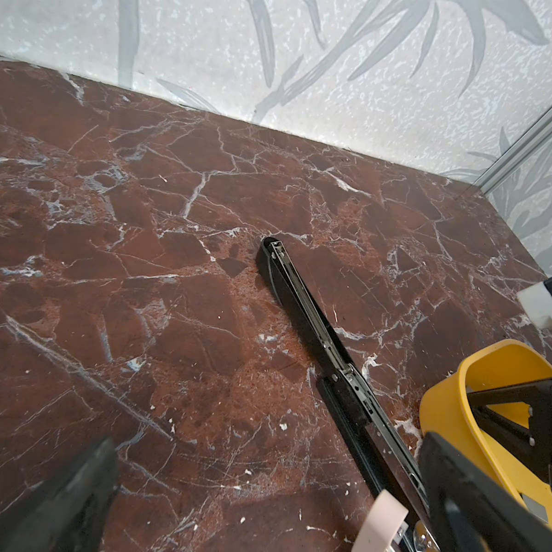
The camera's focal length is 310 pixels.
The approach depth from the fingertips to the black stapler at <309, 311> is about 7.2 inches.
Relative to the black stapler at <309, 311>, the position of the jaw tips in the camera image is lower.
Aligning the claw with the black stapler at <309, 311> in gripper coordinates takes 1.7 inches right and 2.8 inches down.
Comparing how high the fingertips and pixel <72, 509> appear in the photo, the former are higher.
